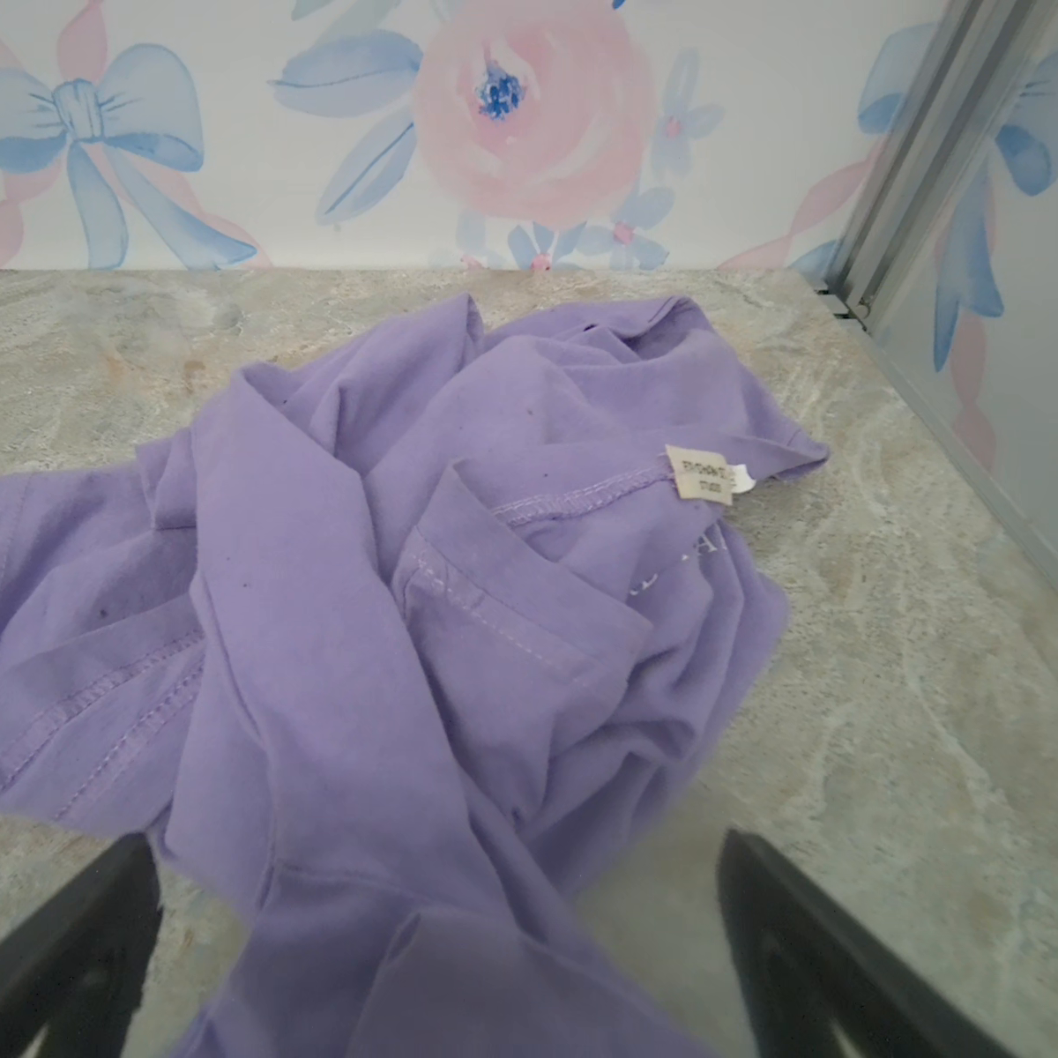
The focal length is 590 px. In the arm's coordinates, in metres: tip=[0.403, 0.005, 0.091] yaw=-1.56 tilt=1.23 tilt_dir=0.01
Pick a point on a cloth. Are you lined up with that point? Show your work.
Cloth: at (371, 587)
Where the gripper would land, going straight down: (433, 909)
Offset right in the picture ≈ -0.015 m
Offset up in the picture ≈ 0.063 m
Picture right, in the arm's axes = (cos(yaw), sin(yaw)) = (cos(-1.56), sin(-1.56)) = (0.011, -1.000)
Picture up, in the arm's axes = (-sin(yaw), cos(yaw)) = (1.000, 0.011)
Move = offset right * picture right + offset up * picture up = -0.015 * (0.011, -1.000) + 0.063 * (1.000, 0.011) = (0.063, 0.016) m
Target = tip + move = (0.403, 0.005) + (0.063, 0.016) = (0.466, 0.021) m
Distance to move = sqrt(0.063^2 + 0.016^2) = 0.065 m
Lined up (within 0.02 m)? 0.065 >= 0.02, so no
